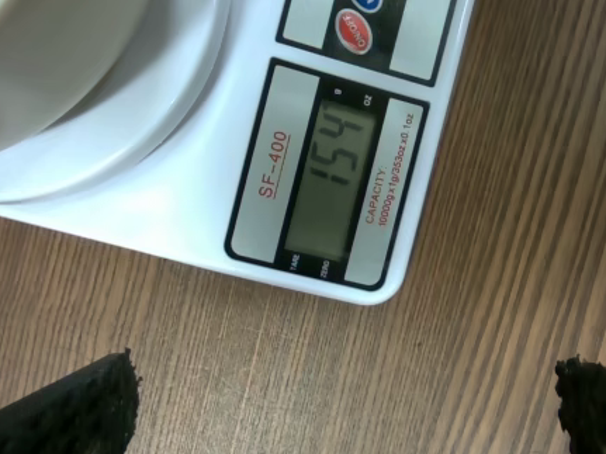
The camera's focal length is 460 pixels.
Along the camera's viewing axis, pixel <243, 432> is 0.182 meters out.
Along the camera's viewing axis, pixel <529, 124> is 0.162 meters out.
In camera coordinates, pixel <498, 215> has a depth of 0.165 meters.
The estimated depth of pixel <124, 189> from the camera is 0.157 meters.
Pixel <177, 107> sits 0.146 meters from the camera.
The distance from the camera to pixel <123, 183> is 0.157 meters.
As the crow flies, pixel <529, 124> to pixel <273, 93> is 0.095 meters.
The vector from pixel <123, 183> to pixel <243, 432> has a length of 0.103 meters.
